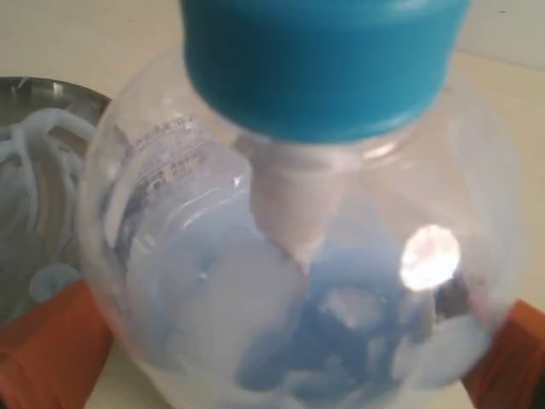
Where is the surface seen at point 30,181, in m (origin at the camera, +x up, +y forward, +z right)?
(0.005, 0.295, -0.168)

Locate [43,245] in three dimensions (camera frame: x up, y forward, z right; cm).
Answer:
(-3.6, 26.5, -14.3)

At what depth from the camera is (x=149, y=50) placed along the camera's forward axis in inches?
15.67

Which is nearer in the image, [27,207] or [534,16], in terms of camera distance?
[27,207]

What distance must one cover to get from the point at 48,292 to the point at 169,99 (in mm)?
177

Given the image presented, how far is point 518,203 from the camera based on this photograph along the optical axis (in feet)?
0.960

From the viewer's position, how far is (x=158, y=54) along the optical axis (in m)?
0.395

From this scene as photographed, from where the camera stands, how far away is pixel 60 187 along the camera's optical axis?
0.293 metres

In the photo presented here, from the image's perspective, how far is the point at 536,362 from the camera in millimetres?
76

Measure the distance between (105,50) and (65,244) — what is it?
212 mm

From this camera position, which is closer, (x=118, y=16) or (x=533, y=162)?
(x=533, y=162)

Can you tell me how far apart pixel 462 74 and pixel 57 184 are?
0.345 m

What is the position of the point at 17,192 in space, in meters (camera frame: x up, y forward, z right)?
(-0.003, 0.289, -0.173)

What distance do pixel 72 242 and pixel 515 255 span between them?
0.918ft

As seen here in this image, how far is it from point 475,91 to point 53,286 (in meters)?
0.354

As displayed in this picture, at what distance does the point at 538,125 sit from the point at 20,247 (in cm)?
38.8

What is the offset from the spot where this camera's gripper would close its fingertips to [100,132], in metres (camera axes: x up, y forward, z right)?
(0.077, 0.204, -0.132)

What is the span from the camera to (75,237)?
0.269m

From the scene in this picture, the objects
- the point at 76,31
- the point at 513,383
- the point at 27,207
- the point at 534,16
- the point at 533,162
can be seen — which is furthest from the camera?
the point at 76,31

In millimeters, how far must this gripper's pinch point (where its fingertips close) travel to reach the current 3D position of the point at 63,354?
57

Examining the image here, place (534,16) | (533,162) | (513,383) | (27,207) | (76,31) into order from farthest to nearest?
(76,31) > (534,16) > (533,162) > (27,207) > (513,383)

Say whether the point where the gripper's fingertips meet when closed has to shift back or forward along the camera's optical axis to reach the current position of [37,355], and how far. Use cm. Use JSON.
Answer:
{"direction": "back", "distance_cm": 4.3}

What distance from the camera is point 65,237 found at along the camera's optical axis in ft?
0.882

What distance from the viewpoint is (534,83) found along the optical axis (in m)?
0.372

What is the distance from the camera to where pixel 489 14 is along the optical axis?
36.4cm

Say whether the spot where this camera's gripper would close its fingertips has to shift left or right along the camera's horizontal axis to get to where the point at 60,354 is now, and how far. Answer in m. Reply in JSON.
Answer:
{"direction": "left", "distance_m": 0.042}
